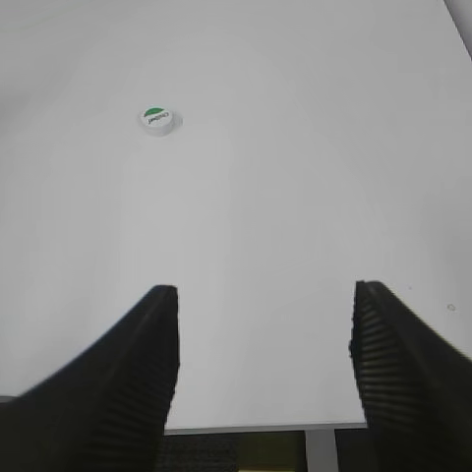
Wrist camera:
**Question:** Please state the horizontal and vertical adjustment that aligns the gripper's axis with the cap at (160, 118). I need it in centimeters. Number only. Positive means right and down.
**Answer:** (-9.9, 3.3)

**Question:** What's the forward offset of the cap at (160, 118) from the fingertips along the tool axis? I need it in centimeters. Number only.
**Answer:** 37.1

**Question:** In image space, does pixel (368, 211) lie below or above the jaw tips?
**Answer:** above

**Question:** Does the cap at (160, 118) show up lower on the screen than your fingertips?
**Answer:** no

